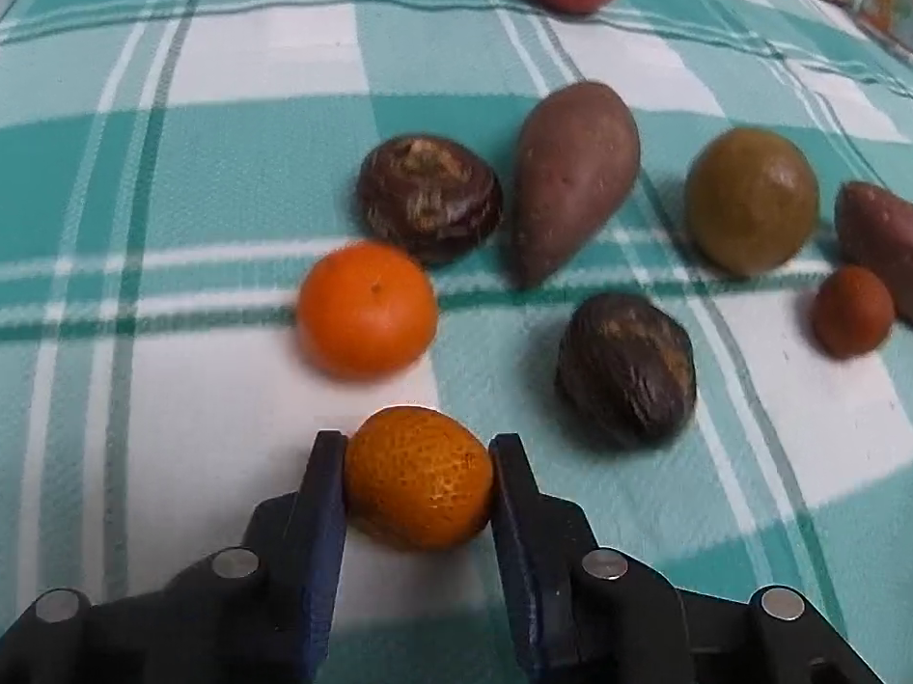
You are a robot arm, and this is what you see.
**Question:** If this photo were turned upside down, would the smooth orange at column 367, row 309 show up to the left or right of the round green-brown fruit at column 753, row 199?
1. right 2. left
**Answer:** 1

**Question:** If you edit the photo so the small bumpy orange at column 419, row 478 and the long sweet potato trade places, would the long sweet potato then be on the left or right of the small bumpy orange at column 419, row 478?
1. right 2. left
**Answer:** 2

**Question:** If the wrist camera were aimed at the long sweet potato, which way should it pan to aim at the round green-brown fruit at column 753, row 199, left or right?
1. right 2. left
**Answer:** 1

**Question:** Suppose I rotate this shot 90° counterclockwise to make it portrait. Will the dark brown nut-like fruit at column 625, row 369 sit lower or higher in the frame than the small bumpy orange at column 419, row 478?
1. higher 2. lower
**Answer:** 1

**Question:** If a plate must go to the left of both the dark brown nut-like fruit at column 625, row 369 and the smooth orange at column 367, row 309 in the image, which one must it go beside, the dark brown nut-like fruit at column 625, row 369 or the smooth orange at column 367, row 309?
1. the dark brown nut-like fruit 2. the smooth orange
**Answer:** 2

